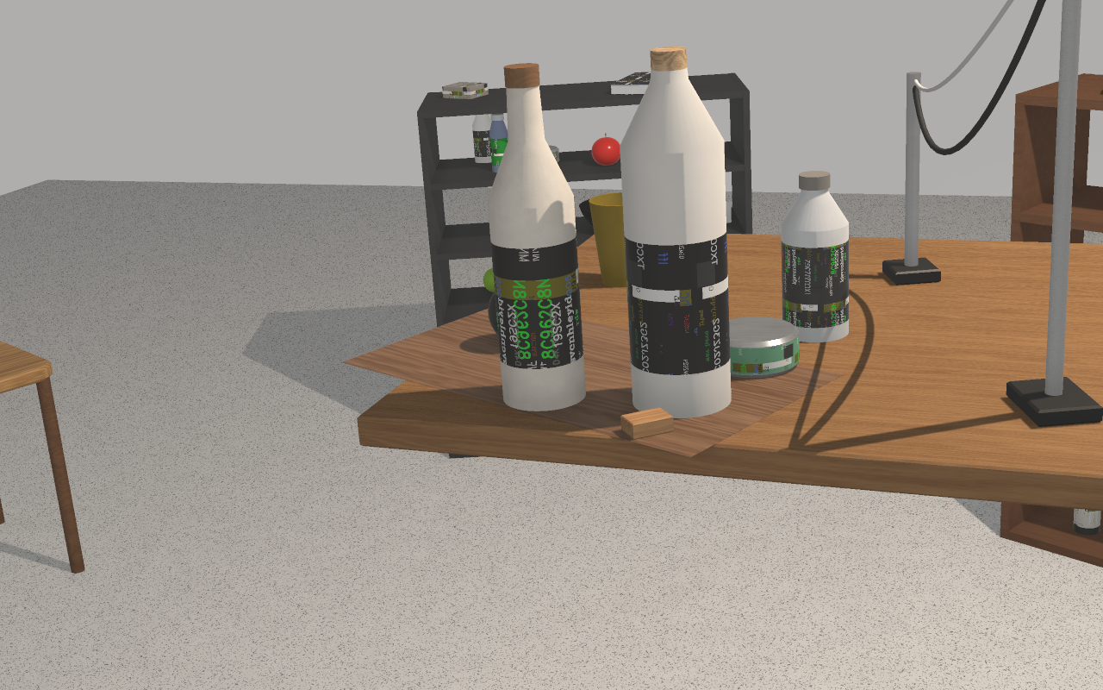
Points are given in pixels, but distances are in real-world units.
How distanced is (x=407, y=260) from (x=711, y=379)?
414.9 centimetres

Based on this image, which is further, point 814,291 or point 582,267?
point 582,267

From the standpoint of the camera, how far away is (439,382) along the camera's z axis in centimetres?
139.6

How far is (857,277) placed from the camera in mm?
1640

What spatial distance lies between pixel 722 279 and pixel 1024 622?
1.651m

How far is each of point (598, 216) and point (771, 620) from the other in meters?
1.293

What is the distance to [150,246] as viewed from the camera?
5.808m

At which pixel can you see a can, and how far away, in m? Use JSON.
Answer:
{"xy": [763, 347], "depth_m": 1.338}

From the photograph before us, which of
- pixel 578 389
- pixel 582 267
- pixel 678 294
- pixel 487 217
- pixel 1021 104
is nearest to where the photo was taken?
pixel 678 294

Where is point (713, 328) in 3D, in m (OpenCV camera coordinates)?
(0.138, -0.014, 1.251)

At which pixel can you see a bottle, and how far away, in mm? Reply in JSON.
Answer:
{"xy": [676, 247], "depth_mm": 1219}

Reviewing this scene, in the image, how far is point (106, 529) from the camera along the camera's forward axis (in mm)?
3274

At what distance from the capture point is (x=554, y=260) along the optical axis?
1.267 metres

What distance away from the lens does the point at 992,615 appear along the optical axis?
266.4cm

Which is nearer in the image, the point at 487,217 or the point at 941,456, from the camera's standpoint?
the point at 941,456

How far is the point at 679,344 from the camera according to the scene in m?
1.246

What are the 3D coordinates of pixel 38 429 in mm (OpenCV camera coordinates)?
(-1371, 227, 3906)

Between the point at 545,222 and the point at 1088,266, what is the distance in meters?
0.707

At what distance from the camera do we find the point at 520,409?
4.306 ft
